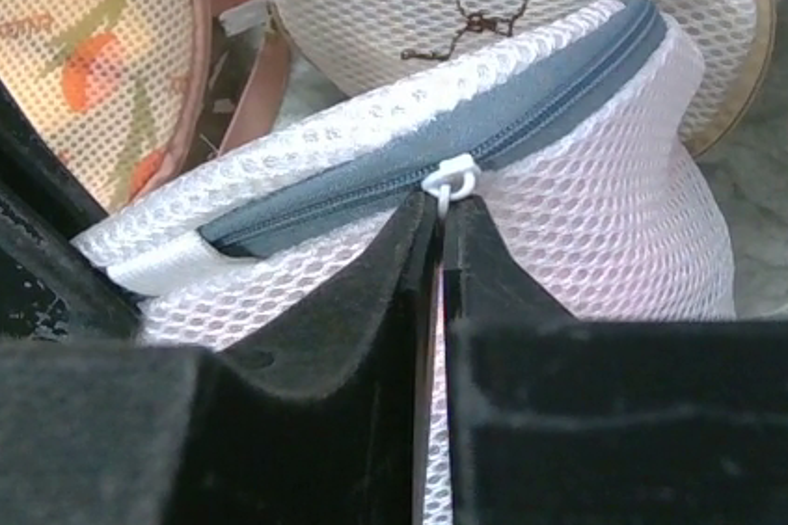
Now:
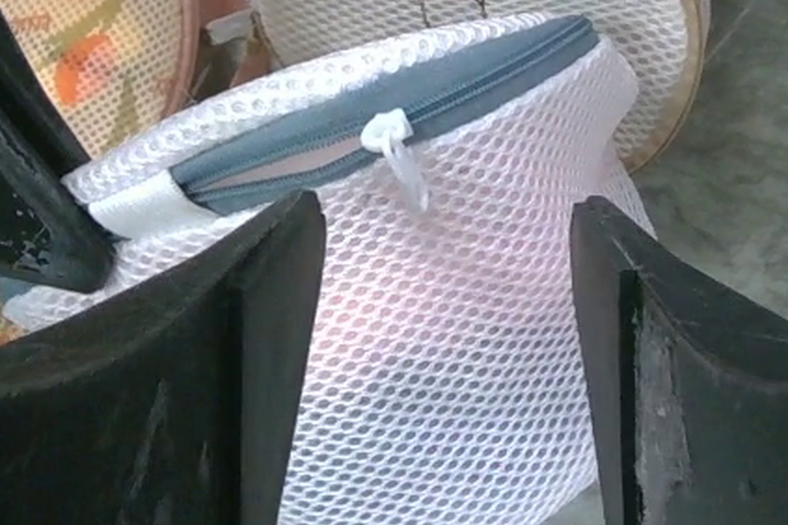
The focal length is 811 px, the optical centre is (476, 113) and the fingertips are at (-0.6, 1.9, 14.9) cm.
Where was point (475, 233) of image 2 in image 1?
[550, 266]
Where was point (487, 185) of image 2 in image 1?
[562, 214]
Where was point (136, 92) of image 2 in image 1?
[150, 93]
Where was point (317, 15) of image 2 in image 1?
[339, 6]
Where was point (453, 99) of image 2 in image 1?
[528, 131]
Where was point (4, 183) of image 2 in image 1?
[5, 256]
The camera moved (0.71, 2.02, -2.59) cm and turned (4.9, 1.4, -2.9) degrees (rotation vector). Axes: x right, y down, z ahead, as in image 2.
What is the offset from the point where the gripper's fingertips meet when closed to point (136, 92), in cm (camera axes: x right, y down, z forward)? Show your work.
In image 1: (150, 93)
Lens distortion: small
Without the rotation = (150, 93) rotated by (-4.9, -1.4, 2.9) degrees = (126, 145)
Shift in y = 145 − 92 = 53 px
Pixels from centre = 145 − 113 = 32 px
Depth = (focal length × move down − pixels from centre × move ahead) / shift = (811 × 2.02 − 32 × (-2.59)) / 53 = (1638.22 − (-82.88)) / 53 = 1721.1 / 53 = 32.5 cm
Right of the camera = (x − centre x) × depth / focal length = (136 − 476) × 32.5 / 811 = -13.6 cm
Down from the camera = (y − centre y) × depth / focal length = (92 − 113) × 32.5 / 811 = -0.8 cm
From the fingertips = (right, down, depth) − fingertips = (-13.6, -0.8, 32.5) − (-0.6, 1.9, 14.9) = (-13.0, -2.7, 17.6) cm
Is that point where the fingertips would close? no
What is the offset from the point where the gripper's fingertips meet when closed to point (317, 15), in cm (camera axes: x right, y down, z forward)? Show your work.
In image 1: (339, 6)
Lens distortion: small
Without the rotation = (339, 6) rotated by (-4.9, -1.4, 2.9) degrees = (324, 68)
Shift in y = 68 − 15 = 53 px
Pixels from centre = 68 − 113 = -45 px
Depth = (focal length × move down − pixels from centre × move ahead) / shift = (811 × 2.02 − (-45) × (-2.59)) / 53 = (1638.22 − 116.55) / 53 = 1521.67 / 53 = 28.7 cm
Right of the camera = (x − centre x) × depth / focal length = (317 − 476) × 28.7 / 811 = -5.6 cm
Down from the camera = (y − centre y) × depth / focal length = (15 − 113) × 28.7 / 811 = -3.5 cm
From the fingertips = (right, down, depth) − fingertips = (-5.6, -3.5, 28.7) − (-0.6, 1.9, 14.9) = (-5.0, -5.4, 13.8) cm
Is that point where the fingertips would close? no
